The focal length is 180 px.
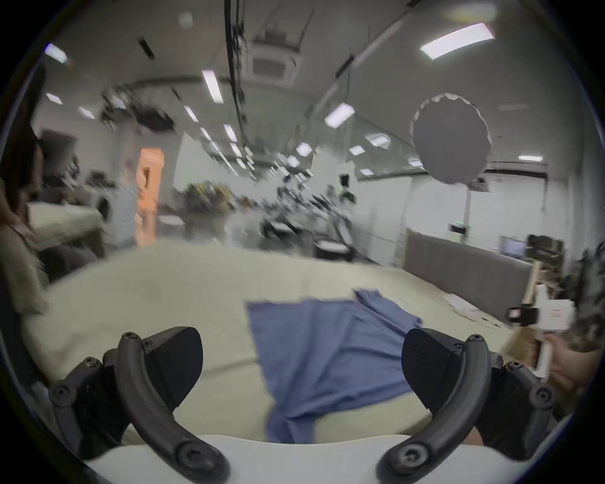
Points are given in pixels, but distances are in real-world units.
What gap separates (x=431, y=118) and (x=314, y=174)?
221.78 inches

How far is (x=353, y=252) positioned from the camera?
3009 millimetres

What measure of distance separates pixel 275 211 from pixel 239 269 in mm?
3516

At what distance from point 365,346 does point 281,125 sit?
943.2 cm

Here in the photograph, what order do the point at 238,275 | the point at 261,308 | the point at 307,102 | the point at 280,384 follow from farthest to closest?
the point at 307,102 > the point at 238,275 > the point at 261,308 > the point at 280,384

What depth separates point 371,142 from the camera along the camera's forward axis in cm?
776.1

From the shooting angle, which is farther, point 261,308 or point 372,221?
point 372,221

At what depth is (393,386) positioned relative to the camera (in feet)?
0.90

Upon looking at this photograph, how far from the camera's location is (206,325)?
1.277ft

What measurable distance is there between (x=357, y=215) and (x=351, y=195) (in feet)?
5.43

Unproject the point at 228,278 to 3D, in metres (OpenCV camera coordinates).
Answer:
(-0.309, 0.148, 0.702)

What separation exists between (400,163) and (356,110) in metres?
4.59

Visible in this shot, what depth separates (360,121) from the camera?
6532mm

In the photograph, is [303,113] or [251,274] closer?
[251,274]

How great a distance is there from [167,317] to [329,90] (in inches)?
225.83

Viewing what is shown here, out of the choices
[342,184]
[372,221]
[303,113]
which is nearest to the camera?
[342,184]

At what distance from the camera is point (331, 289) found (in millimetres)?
814

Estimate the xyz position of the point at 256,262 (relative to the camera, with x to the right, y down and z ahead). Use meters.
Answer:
(-0.257, 0.112, 0.982)

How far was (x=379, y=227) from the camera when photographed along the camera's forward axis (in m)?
3.48

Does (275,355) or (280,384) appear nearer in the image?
(280,384)

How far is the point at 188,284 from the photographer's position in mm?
556

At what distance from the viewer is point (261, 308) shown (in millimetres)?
538

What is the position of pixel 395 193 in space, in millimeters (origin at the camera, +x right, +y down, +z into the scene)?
(1780, -945, 3064)
